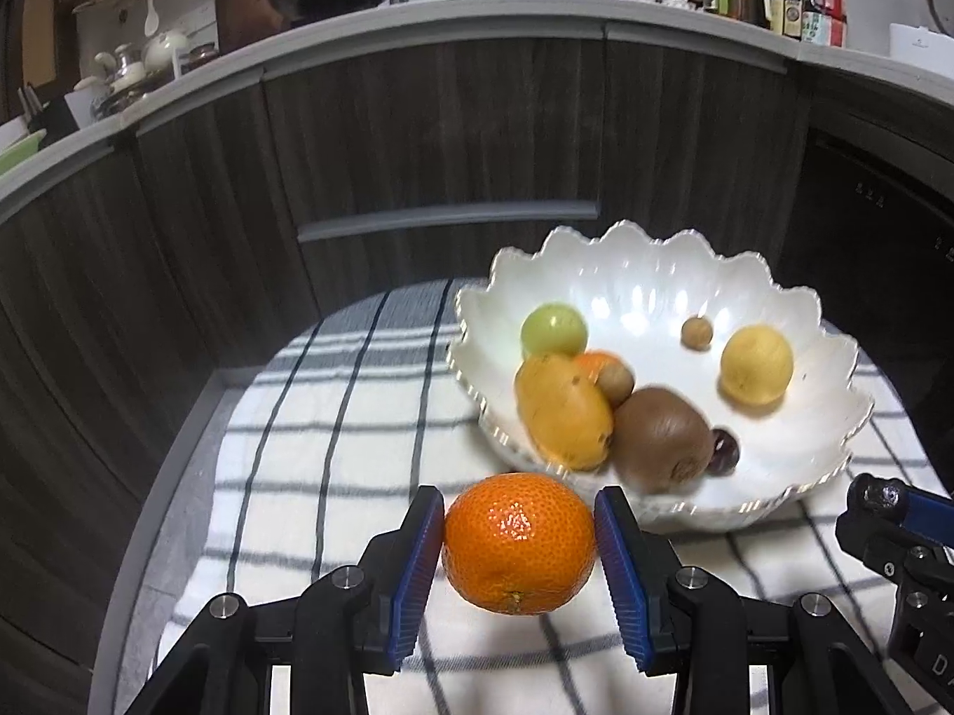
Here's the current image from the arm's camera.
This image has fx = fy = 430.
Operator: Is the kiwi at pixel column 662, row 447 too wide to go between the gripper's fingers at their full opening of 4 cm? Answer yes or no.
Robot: Yes.
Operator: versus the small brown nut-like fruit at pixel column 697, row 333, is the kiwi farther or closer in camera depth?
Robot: Closer.
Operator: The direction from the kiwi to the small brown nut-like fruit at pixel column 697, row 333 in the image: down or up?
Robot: Up.
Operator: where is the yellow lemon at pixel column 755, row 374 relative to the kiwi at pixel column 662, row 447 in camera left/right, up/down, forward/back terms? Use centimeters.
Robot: 8.3 cm to the right, 4.0 cm up, 4.3 cm forward.
